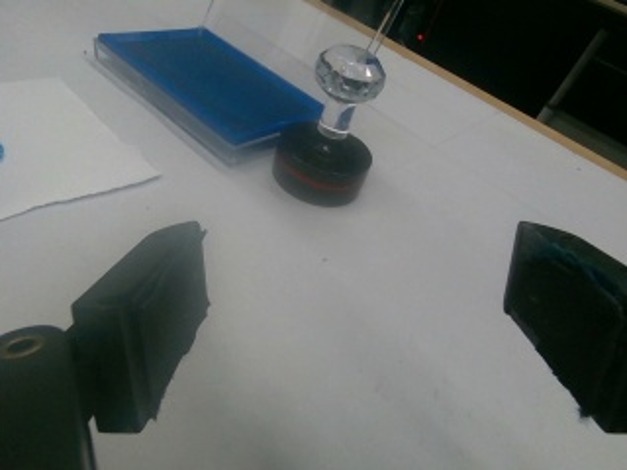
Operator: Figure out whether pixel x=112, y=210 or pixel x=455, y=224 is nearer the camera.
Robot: pixel x=112, y=210
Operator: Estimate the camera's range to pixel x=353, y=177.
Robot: approximately 8.8in
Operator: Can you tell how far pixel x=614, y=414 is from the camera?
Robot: approximately 2.8in
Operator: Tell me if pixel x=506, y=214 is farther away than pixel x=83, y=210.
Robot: yes
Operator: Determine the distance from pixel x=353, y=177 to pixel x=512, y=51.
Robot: approximately 67.5in
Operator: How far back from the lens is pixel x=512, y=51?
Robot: approximately 63.5in
